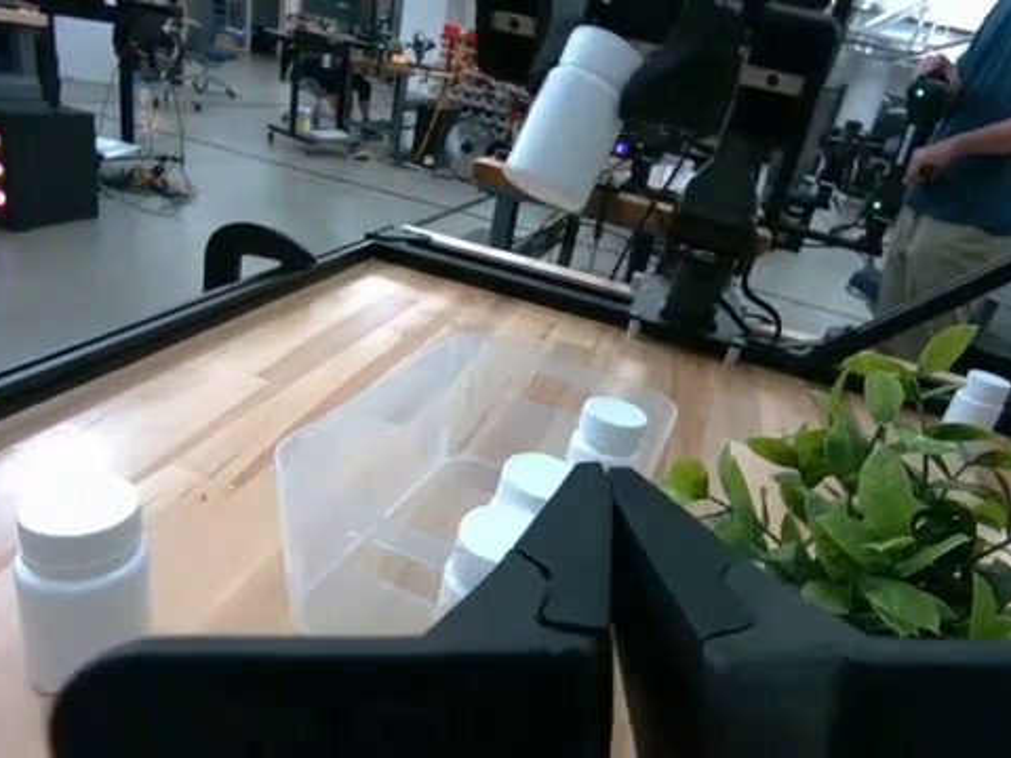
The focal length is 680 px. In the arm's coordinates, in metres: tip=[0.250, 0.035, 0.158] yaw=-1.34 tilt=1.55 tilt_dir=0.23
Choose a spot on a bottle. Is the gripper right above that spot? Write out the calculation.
Bottle: pixel (78, 565)
Spot straight below the gripper: below the picture
Error right in the picture ≈ -0.145 m
Error up in the picture ≈ 0.090 m
Picture right, in the arm's axes = (cos(yaw), sin(yaw)) = (cos(-1.34), sin(-1.34)) = (0.229, -0.973)
Picture up, in the arm's axes = (-sin(yaw), cos(yaw)) = (0.973, 0.229)
Move = error right · picture right + error up · picture up = -0.145 · (0.229, -0.973) + 0.090 · (0.973, 0.229) = (0.054, 0.162) m
New position = tip + move = (0.250, 0.035) + (0.054, 0.162) = (0.304, 0.197) m
Distance to move = √(0.054² + 0.162²) = 0.171 m
Lined up (within 0.02 m)? 0.171 ≥ 0.02, so no
